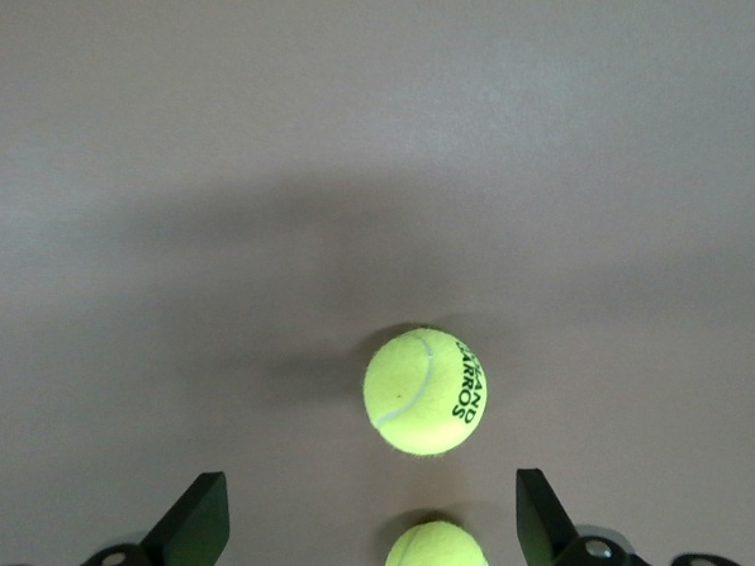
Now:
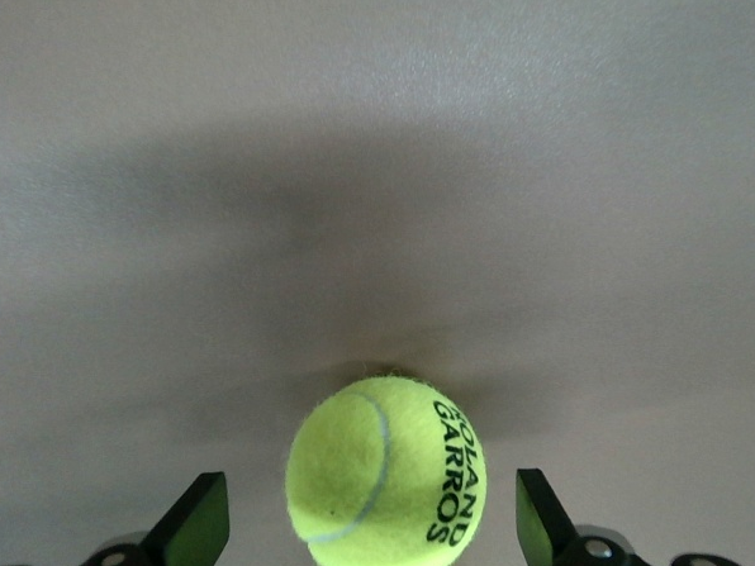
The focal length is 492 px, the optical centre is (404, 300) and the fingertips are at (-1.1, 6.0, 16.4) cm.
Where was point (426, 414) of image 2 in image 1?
[452, 346]
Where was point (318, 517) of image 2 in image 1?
[389, 400]
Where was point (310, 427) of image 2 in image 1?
[381, 354]
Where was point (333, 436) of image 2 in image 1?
[398, 356]
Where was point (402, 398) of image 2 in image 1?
[437, 337]
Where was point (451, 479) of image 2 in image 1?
[466, 381]
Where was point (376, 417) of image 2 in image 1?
[423, 346]
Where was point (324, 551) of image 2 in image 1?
[392, 423]
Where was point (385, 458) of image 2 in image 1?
[429, 367]
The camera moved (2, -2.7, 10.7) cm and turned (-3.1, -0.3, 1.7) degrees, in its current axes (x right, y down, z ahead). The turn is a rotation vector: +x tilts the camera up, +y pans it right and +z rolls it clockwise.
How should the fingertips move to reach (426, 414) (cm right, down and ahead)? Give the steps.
In image 1: (452, 346)
Lens distortion: small
Corrected for the turn = (452, 346) rotated by (3.1, 0.3, -1.7) degrees = (455, 318)
Disparity in y = 318 - 414 = -96 px
Pixels from centre = 318 - 300 = 18 px
Depth = (focal length * move down - pixels from centre * move ahead) / disparity = (492 * (-2.7) - 18 * 10.7) / (-96) = (-1328.4 - 192.6) / (-96) = -1521 / (-96) = 15.8 cm
Right of the camera = (x - centre x) * depth / focal length = (426 - 404) * 15.8 / 492 = 0.7 cm
Down from the camera = (y - centre y) * depth / focal length = (414 - 300) * 15.8 / 492 = 3.7 cm
Offset = (right, down, depth) - fingertips = (0.7, 3.7, 15.8) - (-1.1, 6.0, 16.4) = (1.8, -2.3, -0.6) cm
Between the fingers? no
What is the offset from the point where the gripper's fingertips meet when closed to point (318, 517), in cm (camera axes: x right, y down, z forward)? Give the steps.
In image 1: (389, 400)
Lens distortion: small
Corrected for the turn = (389, 400) rotated by (3.1, 0.3, -1.7) degrees = (394, 373)
Disparity in y = 373 - 517 = -144 px
Pixels from centre = 373 - 300 = 73 px
Depth = (focal length * move down - pixels from centre * move ahead) / disparity = (492 * (-2.7) - 73 * 10.7) / (-144) = (-1328.4 - 781.1) / (-144) = -2109.5 / (-144) = 14.6 cm
Right of the camera = (x - centre x) * depth / focal length = (318 - 404) * 14.6 / 492 = -2.6 cm
Down from the camera = (y - centre y) * depth / focal length = (517 - 300) * 14.6 / 492 = 6.4 cm
Offset = (right, down, depth) - fingertips = (-2.6, 6.4, 14.6) - (-1.1, 6.0, 16.4) = (-1.5, 0.4, -1.8) cm
Between the fingers? yes
